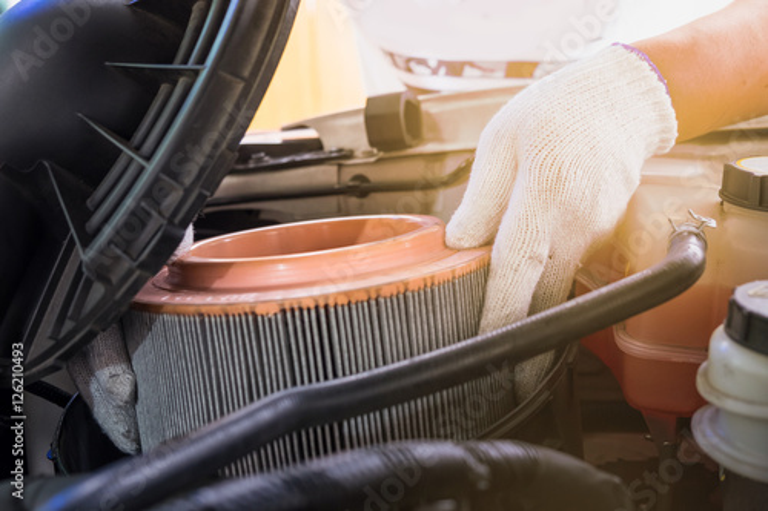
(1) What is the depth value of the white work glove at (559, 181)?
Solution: roughly 48.3 cm
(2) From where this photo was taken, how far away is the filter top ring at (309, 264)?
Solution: roughly 47.4 cm
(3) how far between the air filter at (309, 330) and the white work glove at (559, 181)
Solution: roughly 17.8 cm
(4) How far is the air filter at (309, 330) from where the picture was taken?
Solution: roughly 44.1 cm
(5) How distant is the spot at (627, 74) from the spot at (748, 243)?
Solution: roughly 12.9 cm
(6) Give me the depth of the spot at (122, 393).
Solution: roughly 50.4 cm
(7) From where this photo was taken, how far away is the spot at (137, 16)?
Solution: roughly 45.2 cm
